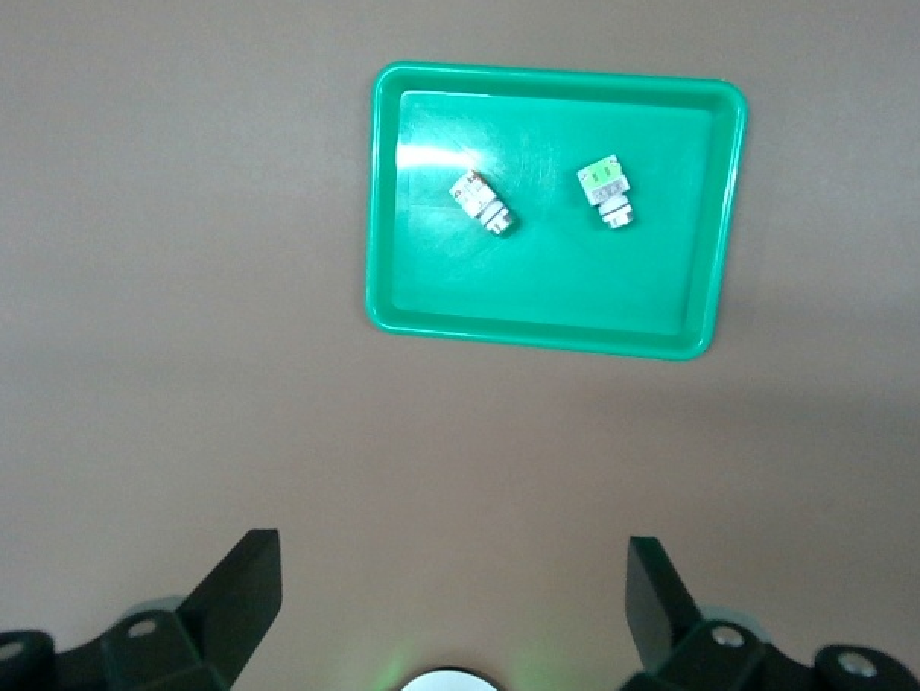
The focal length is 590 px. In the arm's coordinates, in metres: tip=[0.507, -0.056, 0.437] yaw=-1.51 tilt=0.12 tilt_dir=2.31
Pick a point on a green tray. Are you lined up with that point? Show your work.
Green tray: pixel (566, 280)
Going straight down, the gripper lands at: (522, 340)
Offset right in the image ≈ 0.042 m
Offset up in the image ≈ 0.056 m
Image right, in the arm's axes = (cos(yaw), sin(yaw)) = (cos(-1.51), sin(-1.51)) = (0.061, -0.998)
Image up, in the arm's axes = (-sin(yaw), cos(yaw)) = (0.998, 0.061)
Move = offset right · image right + offset up · image up = 0.042 · (0.061, -0.998) + 0.056 · (0.998, 0.061) = (0.058, -0.038) m
Target = tip + move = (0.507, -0.056) + (0.058, -0.038) = (0.565, -0.094) m
Distance to move = √(0.058² + (-0.038)²) = 0.069 m
Lined up (within 0.02 m)? 0.069 ≥ 0.02, so no
